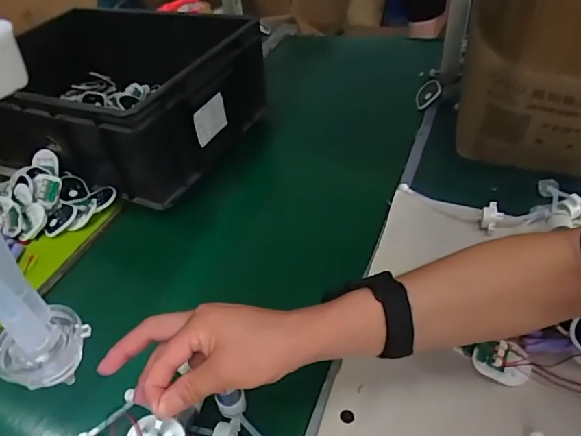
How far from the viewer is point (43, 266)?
0.66 m

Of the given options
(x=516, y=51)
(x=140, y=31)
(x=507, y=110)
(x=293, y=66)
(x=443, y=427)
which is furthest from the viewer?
(x=293, y=66)

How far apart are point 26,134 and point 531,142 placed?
30.57 inches

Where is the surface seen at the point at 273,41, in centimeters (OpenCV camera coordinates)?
(-4.7, -44.0, 119.4)

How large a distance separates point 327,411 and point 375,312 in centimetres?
14.6

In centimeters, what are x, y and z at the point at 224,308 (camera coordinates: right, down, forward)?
(-5.2, 7.2, 35.2)

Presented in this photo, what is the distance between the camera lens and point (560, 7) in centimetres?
48.8

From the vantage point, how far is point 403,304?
0.37 m

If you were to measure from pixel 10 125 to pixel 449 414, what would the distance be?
0.77 metres

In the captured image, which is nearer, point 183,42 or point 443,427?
point 443,427

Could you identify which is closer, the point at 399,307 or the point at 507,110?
the point at 399,307

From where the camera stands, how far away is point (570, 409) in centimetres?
43.8

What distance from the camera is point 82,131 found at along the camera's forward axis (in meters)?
0.74

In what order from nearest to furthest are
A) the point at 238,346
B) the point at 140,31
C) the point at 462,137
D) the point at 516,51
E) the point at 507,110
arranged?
the point at 238,346, the point at 516,51, the point at 507,110, the point at 462,137, the point at 140,31

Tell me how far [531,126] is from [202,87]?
0.47 metres

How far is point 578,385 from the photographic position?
1.501ft

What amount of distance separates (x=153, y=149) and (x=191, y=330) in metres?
0.42

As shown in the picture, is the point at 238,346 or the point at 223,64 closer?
the point at 238,346

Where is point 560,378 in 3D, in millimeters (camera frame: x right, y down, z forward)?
(270, 162, 462)

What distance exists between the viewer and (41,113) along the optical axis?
2.274 feet

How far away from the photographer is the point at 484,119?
66.2cm

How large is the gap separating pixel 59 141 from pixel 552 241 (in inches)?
28.60

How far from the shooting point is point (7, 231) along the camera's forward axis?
2.269ft
